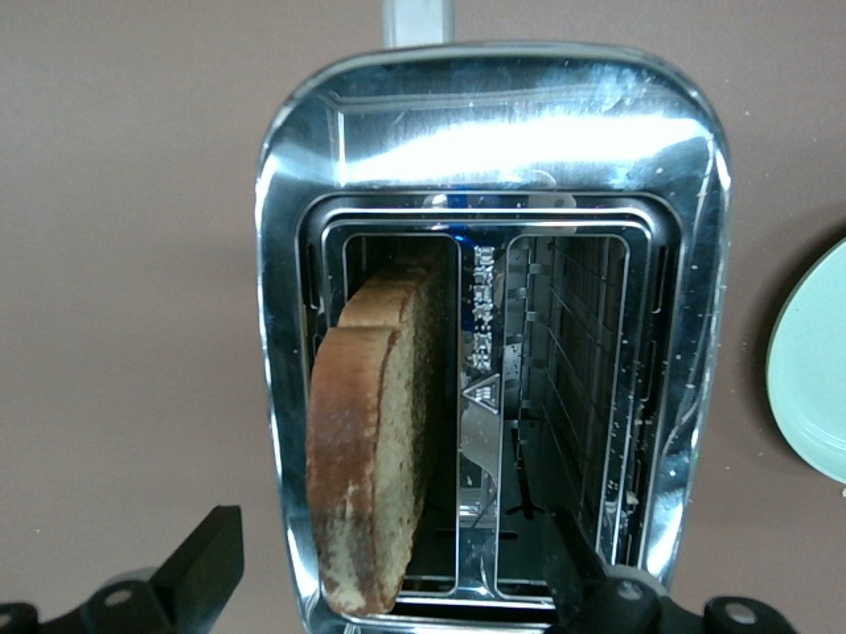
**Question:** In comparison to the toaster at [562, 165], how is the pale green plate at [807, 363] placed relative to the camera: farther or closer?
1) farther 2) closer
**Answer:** 1

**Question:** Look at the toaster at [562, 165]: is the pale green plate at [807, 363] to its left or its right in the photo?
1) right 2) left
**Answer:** 1

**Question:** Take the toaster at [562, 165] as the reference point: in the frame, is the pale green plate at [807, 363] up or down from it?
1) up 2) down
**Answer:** 2

